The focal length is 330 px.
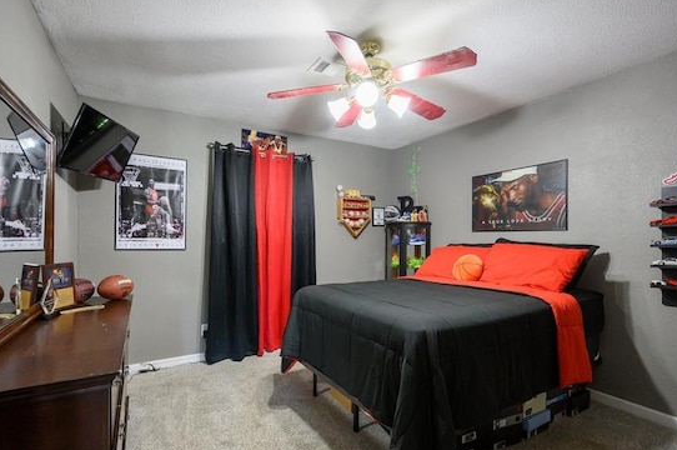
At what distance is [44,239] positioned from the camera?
1700 millimetres

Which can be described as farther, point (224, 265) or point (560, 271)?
point (224, 265)

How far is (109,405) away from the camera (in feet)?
3.09

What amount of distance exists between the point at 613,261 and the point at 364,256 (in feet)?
8.19

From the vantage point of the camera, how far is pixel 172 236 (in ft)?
10.2

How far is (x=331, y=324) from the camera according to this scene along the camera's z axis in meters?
2.08

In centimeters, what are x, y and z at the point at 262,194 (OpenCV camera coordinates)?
(-82, -33, 351)

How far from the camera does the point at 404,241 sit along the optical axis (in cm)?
393

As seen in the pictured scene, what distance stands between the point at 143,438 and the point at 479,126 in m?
3.85

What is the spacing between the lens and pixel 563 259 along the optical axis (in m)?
2.38

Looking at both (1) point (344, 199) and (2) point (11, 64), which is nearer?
(2) point (11, 64)

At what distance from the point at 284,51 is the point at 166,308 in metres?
2.49

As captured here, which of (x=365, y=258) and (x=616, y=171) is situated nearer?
(x=616, y=171)

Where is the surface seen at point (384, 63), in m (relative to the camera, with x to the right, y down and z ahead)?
(0.28, -1.00, 2.05)

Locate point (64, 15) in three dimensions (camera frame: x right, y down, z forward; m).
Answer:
(-1.50, -1.14, 1.77)

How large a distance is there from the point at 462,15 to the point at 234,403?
114 inches

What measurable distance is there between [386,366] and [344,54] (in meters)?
1.61

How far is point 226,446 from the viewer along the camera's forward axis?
1.86 meters

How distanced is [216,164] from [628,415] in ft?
12.8

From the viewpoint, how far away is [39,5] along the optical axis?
168cm

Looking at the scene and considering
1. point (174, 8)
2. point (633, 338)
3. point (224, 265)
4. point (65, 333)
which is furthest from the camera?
point (224, 265)

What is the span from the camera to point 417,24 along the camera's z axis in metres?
1.87

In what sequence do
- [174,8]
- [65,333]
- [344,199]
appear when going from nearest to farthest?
[65,333] < [174,8] < [344,199]
